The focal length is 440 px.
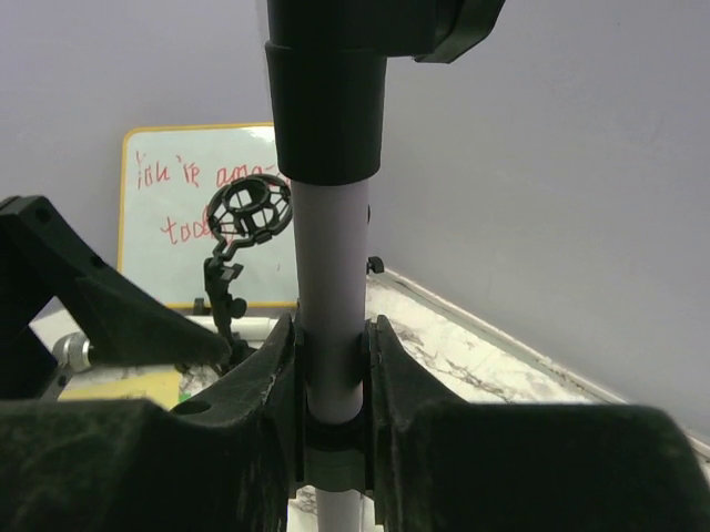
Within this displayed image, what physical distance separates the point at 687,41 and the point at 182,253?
633 mm

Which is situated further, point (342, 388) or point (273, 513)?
point (342, 388)

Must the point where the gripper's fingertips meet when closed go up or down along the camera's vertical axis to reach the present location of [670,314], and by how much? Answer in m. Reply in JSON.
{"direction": "down", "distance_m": 0.030}

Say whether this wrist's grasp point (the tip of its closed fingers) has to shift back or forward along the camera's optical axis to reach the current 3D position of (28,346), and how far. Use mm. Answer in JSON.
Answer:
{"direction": "forward", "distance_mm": 70}

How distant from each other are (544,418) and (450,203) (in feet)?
2.001

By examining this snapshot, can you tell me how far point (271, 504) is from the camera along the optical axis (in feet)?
0.284

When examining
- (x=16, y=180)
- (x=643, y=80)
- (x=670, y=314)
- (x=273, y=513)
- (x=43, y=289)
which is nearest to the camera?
(x=273, y=513)

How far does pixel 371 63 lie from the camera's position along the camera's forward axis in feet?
0.263

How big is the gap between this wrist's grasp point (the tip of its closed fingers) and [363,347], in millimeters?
25

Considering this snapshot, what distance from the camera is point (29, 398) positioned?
21.9 centimetres

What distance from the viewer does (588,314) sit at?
538 mm

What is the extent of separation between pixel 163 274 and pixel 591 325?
59.5 cm

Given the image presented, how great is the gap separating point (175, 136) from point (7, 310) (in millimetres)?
536

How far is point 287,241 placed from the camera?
0.644 m

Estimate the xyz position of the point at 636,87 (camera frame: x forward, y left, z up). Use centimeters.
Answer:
(40.0, -25.9, 17.0)

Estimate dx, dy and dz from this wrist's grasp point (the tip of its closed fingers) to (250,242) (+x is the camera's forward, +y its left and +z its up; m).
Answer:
(0.296, 0.105, 0.047)

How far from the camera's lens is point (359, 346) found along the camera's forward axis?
125 mm

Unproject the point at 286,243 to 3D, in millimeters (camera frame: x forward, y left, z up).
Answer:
(644, 106, 38)

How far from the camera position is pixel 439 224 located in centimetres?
65.5

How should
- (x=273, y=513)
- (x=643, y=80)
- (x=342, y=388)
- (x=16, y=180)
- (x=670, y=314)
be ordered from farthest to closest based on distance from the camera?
(x=16, y=180)
(x=670, y=314)
(x=643, y=80)
(x=342, y=388)
(x=273, y=513)

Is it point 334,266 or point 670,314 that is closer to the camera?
point 334,266

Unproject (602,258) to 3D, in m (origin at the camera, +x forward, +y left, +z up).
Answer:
(0.494, -0.280, 0.012)

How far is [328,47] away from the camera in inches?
3.00

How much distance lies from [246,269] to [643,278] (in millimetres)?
507

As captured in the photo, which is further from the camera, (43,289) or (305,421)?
(43,289)

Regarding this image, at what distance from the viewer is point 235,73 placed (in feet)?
2.527

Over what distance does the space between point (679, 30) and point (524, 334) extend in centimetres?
39.5
